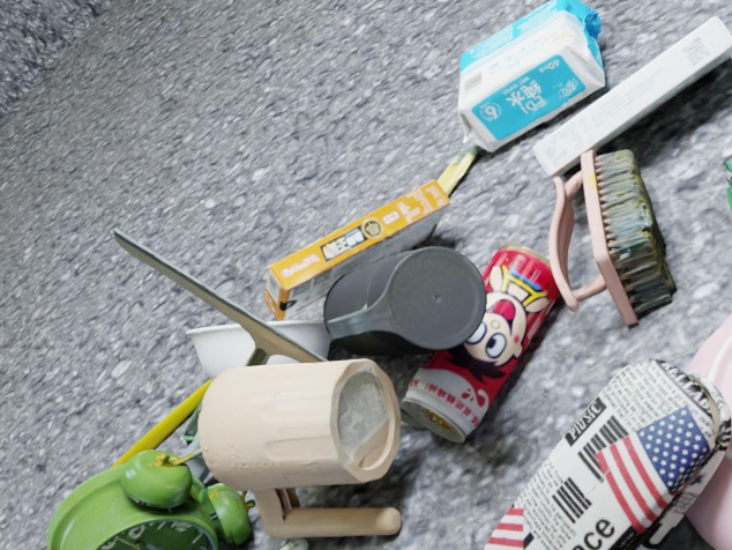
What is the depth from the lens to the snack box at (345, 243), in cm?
83.8
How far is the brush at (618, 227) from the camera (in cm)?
71.0
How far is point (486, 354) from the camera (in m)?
0.689
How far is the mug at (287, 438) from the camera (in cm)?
69.3
